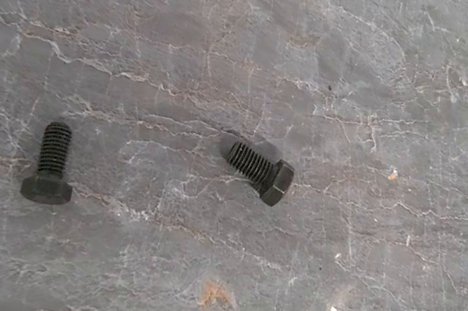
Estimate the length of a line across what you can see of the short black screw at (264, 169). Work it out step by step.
True size ~ 3.4 cm
Edge pixels: (239, 141), (285, 192)
Apparent size = sqrt((285 - 239)**2 + (192 - 141)**2) = 69 px
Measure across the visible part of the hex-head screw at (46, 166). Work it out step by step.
True size ~ 3.2 cm
Edge pixels: (46, 127), (46, 204)
Apparent size = 204 - 127 = 77 px
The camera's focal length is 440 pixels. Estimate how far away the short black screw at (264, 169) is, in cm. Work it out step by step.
Distance = focal length * true size / apparent size = 440 * 3.4 / 69 = 21.7 cm
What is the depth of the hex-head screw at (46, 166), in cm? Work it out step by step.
Distance = focal length * true size / apparent size = 440 * 3.2 / 77 = 18.3 cm
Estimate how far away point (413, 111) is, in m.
0.30
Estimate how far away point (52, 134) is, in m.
0.19
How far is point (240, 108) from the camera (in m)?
0.25
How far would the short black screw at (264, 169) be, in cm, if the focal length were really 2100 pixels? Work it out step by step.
Distance = focal length * true size / apparent size = 2100 * 3.4 / 69 = 103.5 cm
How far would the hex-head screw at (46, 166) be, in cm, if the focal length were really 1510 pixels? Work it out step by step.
Distance = focal length * true size / apparent size = 1510 * 3.2 / 77 = 62.8 cm
